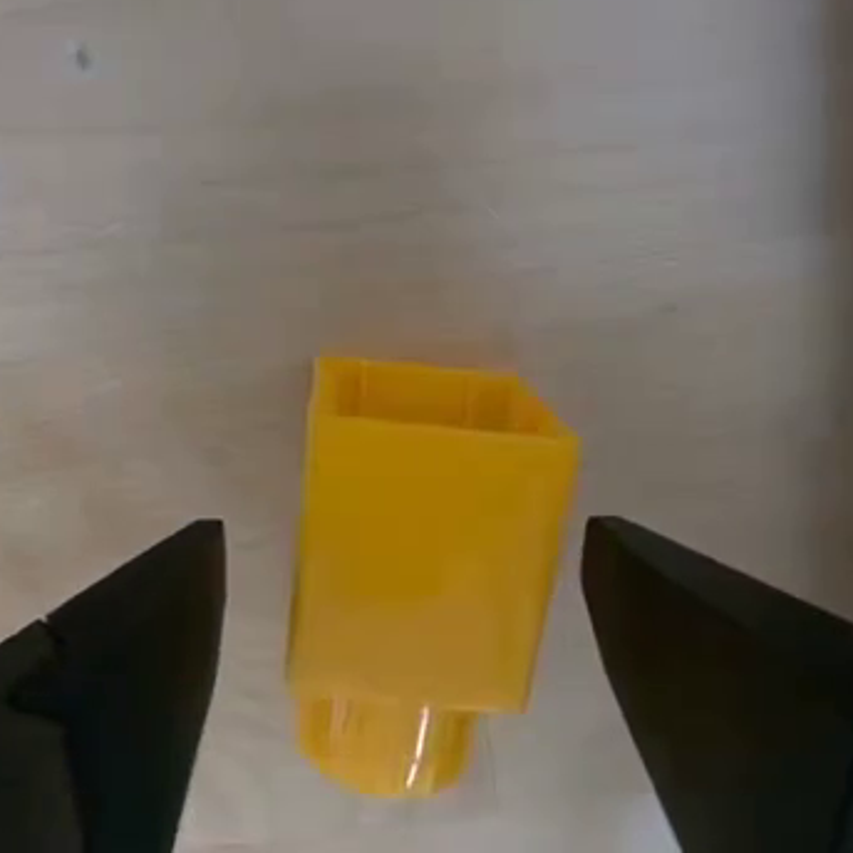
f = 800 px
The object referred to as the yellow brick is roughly 56 millimetres long.
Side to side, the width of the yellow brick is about 29 millimetres.
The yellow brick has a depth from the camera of 91 millimetres.
